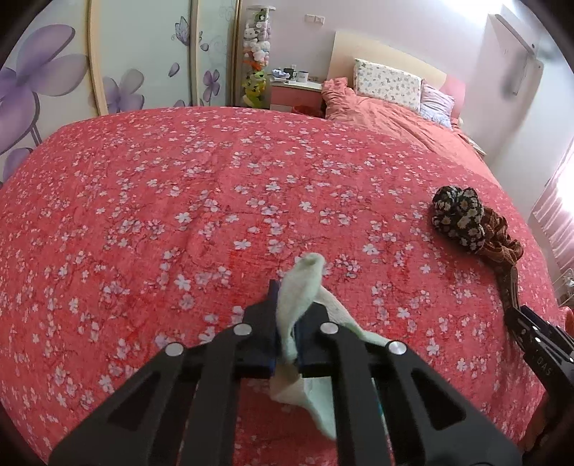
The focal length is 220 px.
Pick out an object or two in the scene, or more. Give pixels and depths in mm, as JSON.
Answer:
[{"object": "pale sock", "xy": [301, 287], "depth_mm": 97}, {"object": "scrunchies", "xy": [457, 215], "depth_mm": 159}]

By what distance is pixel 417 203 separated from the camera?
0.213 metres

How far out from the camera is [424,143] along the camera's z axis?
1.056 meters

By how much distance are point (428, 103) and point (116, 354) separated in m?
2.358

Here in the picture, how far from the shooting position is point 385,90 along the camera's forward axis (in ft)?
4.663

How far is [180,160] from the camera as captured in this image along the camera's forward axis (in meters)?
0.206

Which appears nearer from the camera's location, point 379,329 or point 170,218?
point 379,329

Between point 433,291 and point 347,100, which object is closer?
point 433,291

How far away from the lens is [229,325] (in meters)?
0.113

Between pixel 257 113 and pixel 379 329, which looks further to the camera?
pixel 257 113

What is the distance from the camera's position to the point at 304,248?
0.511 ft

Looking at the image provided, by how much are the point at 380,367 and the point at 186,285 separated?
11.5cm

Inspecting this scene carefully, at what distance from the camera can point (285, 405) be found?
3.53 inches

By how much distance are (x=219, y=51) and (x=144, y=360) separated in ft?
6.262

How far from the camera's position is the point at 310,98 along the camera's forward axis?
5.020ft

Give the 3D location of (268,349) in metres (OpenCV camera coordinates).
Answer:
(-0.006, 0.041, 0.071)

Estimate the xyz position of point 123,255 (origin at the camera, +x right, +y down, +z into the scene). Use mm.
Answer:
(-118, 15, 129)

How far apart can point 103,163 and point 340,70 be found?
6.545 feet
